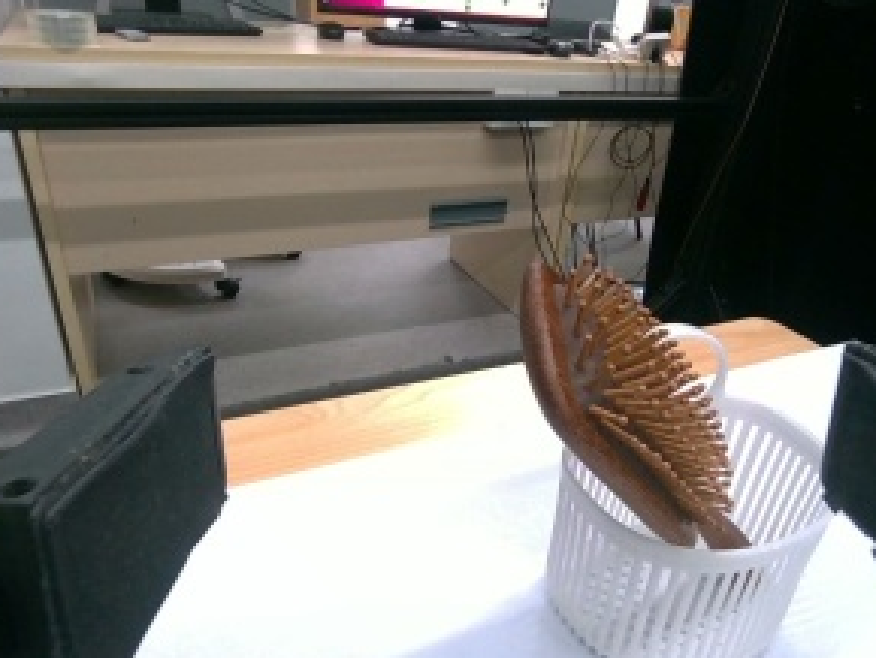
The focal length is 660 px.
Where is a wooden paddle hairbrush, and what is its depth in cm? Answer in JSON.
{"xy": [626, 402], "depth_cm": 21.7}
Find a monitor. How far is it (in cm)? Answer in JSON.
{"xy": [475, 7], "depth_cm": 167.4}
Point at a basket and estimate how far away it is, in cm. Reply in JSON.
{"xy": [675, 611], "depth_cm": 27.7}
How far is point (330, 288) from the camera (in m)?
2.02
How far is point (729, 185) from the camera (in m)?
1.41
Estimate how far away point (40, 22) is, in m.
1.07
